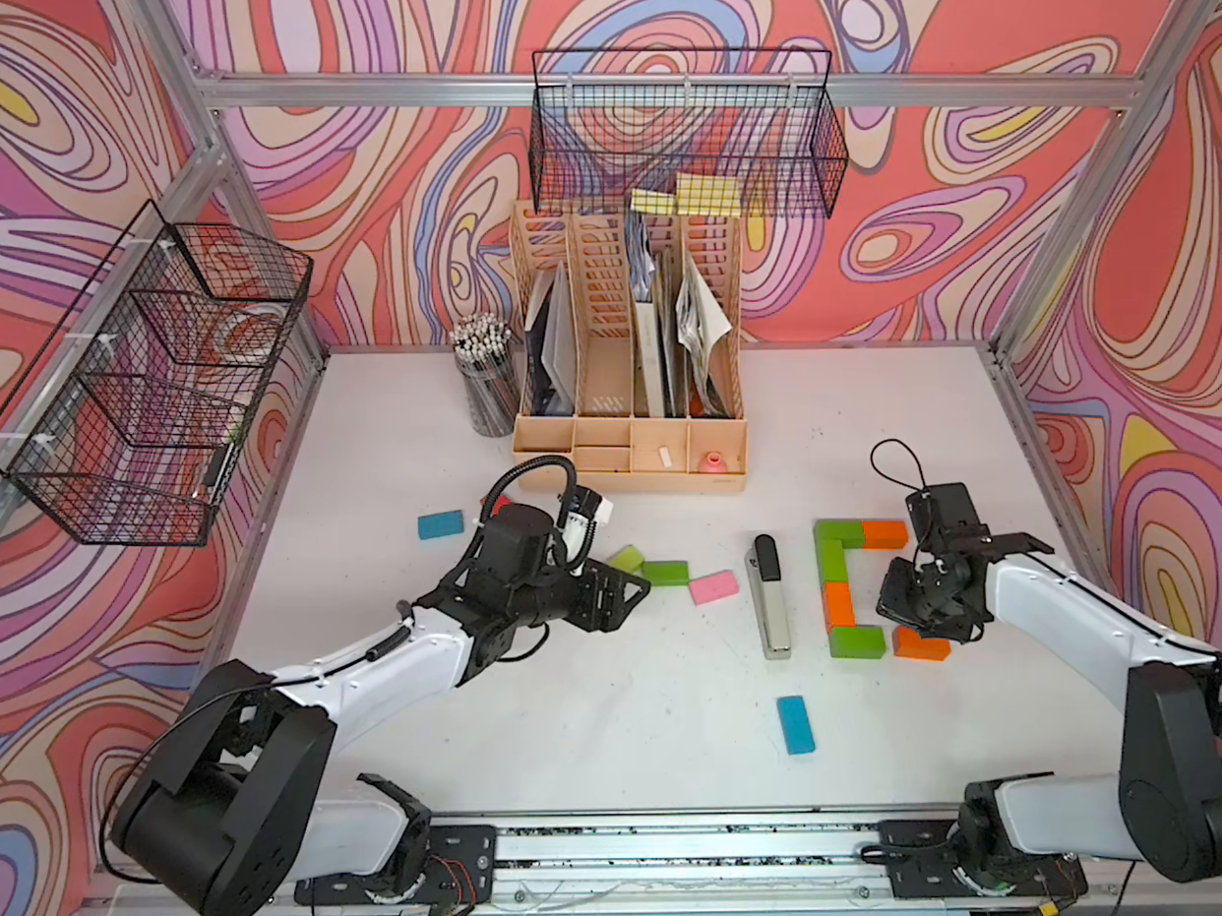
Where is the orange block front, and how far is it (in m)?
(839, 612), 0.907 m
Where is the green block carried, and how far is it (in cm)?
(835, 559), 96.5 cm
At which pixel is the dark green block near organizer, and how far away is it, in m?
(844, 641), 0.902 m
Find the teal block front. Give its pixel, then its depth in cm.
(794, 717), 84.2 cm
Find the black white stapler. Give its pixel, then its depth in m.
(772, 602), 0.903 m
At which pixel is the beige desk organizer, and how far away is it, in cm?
(636, 317), 87.2 cm
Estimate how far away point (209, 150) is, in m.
0.941
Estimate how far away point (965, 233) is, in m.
1.110
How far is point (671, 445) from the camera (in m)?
1.049
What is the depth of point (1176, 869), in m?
0.437
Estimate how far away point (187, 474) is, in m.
0.753
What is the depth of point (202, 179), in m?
0.892
